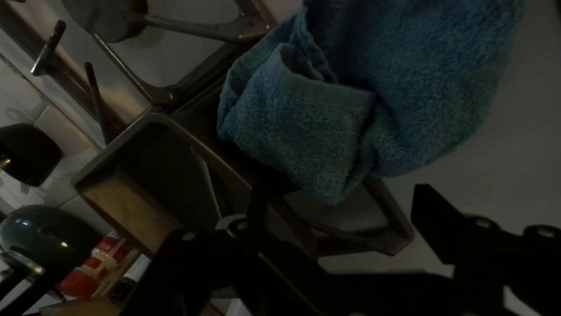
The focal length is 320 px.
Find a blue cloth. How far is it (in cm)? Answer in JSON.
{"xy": [302, 118], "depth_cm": 21.0}
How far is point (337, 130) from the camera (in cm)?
21.2
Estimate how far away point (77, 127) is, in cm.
42.6
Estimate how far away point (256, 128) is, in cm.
22.6
